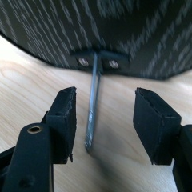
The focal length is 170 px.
> Which lies at the greater depth: point (190, 180) or the stem at (93, 104)?
A: point (190, 180)
B: the stem at (93, 104)
B: the stem at (93, 104)
> Which lies at the greater depth: point (129, 148) or point (119, 71)?
A: point (119, 71)
B: point (129, 148)
A: point (119, 71)
> Which lies at the greater depth: point (5, 20) or point (37, 157)?
A: point (5, 20)
B: point (37, 157)
A: point (5, 20)
> Which lies at the greater depth: point (185, 141) or point (162, 89)?
A: point (162, 89)
B: point (185, 141)
A: point (162, 89)
> I need the actual distance from point (162, 89) to the stem at (93, 104), not the on-screen one.
A: 9.3 cm
B: 3.7 cm
C: 5.9 cm
D: 2.3 cm
C: 5.9 cm
